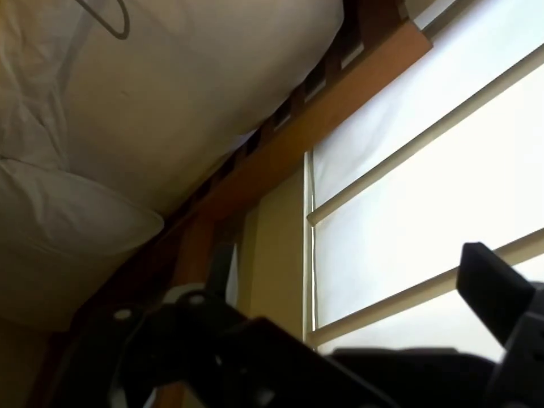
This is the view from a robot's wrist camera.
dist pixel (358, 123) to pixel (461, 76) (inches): 7.9
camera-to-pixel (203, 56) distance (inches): 30.8
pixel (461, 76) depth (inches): 23.5
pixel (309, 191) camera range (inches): 30.8
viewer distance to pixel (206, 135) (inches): 36.2
